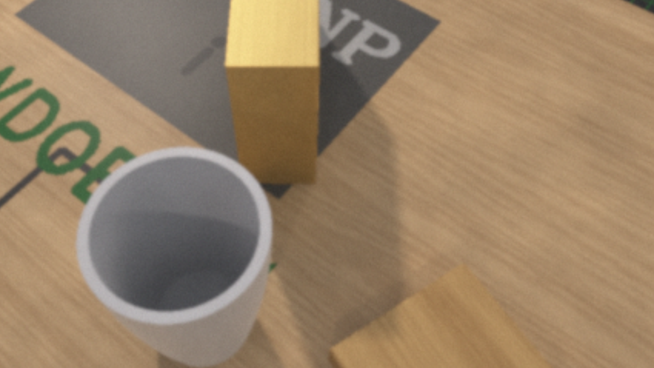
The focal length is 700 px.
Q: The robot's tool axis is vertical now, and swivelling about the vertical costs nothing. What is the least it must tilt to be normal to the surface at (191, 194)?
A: ~84 degrees
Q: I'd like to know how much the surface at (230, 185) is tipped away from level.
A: ~87 degrees
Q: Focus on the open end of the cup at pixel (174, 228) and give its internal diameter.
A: ~1.8 inches
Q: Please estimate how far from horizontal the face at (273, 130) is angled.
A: ~90 degrees
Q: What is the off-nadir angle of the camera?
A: ~30 degrees
